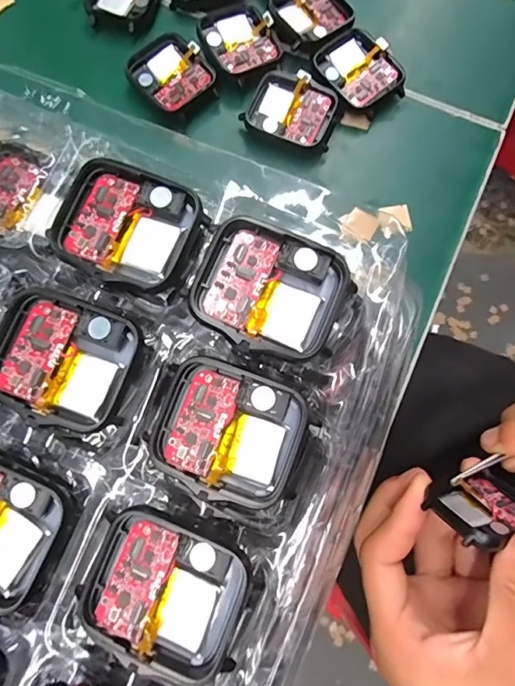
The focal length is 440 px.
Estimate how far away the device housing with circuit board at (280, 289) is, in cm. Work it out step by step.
Opposite edges: (201, 262), (335, 318)
Real span: about 4.5 cm
Span in the image = sqrt((335 - 201)^2 + (318 - 262)^2) = 145 px
Depth = focal length * real span / span in the image = 440 * 4.5 / 145 = 13.7 cm
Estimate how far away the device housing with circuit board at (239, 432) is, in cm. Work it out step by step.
Opposite edges: (161, 412), (295, 463)
Real span: about 4.4 cm
Span in the image = sqrt((295 - 161)^2 + (463 - 412)^2) = 143 px
Depth = focal length * real span / span in the image = 440 * 4.4 / 143 = 13.5 cm
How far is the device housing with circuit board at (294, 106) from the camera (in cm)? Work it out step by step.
Opposite edges: (239, 114), (327, 148)
Real span: about 4.9 cm
Span in the image = sqrt((327 - 239)^2 + (148 - 114)^2) = 94 px
Depth = focal length * real span / span in the image = 440 * 4.9 / 94 = 22.9 cm
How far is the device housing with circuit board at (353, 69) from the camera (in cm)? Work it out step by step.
Opposite edges: (339, 35), (377, 102)
Real span: about 4.1 cm
Span in the image = sqrt((377 - 339)^2 + (102 - 35)^2) = 77 px
Depth = focal length * real span / span in the image = 440 * 4.1 / 77 = 23.4 cm
